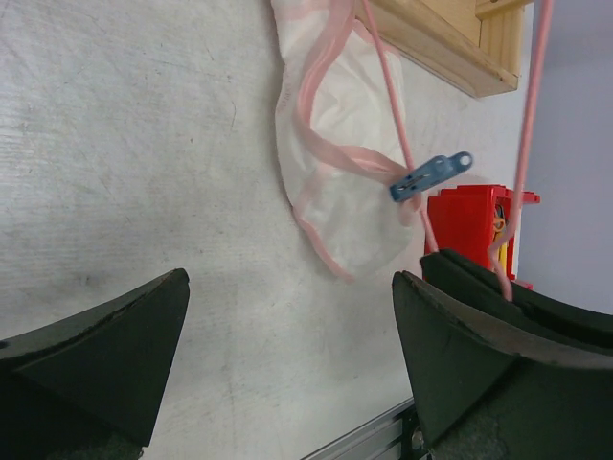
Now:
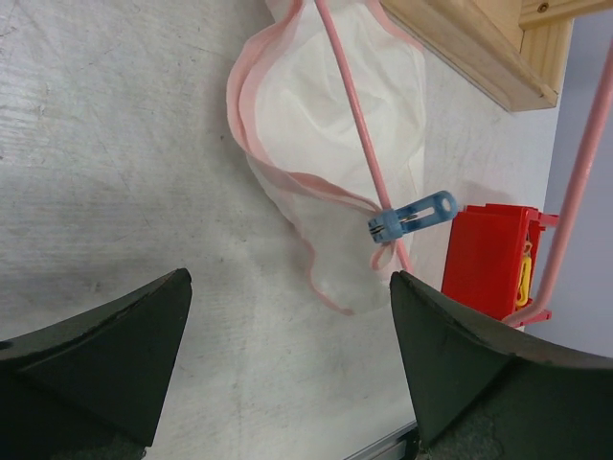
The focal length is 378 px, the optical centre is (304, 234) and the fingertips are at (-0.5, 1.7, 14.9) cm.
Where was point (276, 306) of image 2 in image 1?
[258, 291]
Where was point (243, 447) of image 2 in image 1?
[238, 425]
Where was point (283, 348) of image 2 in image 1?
[268, 331]
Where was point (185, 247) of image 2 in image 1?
[165, 241]
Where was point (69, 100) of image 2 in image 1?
[49, 115]
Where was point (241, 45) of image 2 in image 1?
[203, 56]
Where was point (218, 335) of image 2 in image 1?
[203, 321]
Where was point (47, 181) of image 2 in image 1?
[35, 188]
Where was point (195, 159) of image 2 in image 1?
[168, 161]
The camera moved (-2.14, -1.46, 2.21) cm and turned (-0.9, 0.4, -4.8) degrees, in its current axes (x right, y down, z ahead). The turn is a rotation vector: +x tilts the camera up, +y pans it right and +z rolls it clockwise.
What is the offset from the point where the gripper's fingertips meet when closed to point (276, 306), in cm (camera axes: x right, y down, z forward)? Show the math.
In image 1: (258, 291)
Lens distortion: small
Corrected for the turn = (258, 291) rotated by (0.9, -0.4, 4.8) degrees = (251, 281)
Shift in x = 251 − 276 = -25 px
Pixels from centre = 251 − 304 = -53 px
Depth = (focal length × move right − pixels from centre × move ahead) / shift = (378 × (-2.14) − (-53) × 2.21) / (-25) = (-808.92 − (-117.13)) / (-25) = -691.79 / (-25) = 27.7 cm
Right of the camera = (x − centre x) × depth / focal length = (276 − 304) × 27.7 / 378 = -2.1 cm
Down from the camera = (y − centre y) × depth / focal length = (306 − 234) × 27.7 / 378 = 5.3 cm
Offset = (right, down, depth) − fingertips = (-2.1, 5.3, 27.7) − (-0.5, 1.7, 14.9) = (-1.6, 3.6, 12.8) cm
Between the fingers? no
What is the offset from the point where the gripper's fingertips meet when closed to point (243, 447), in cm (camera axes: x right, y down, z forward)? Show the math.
In image 1: (238, 425)
Lens distortion: small
Corrected for the turn = (238, 425) rotated by (0.9, -0.4, 4.8) degrees = (220, 412)
Shift in y = 412 − 447 = -35 px
Pixels from centre = 412 − 234 = 178 px
Depth = (focal length × move down − pixels from centre × move ahead) / shift = (378 × (-1.46) − 178 × 2.21) / (-35) = (-551.88 − 393.38) / (-35) = -945.26 / (-35) = 27.0 cm
Right of the camera ≈ -4.4 cm
Down from the camera ≈ 15.4 cm
Offset = (right, down, depth) − fingertips = (-4.4, 15.4, 27.0) − (-0.5, 1.7, 14.9) = (-3.9, 13.7, 12.1) cm
Between the fingers? no
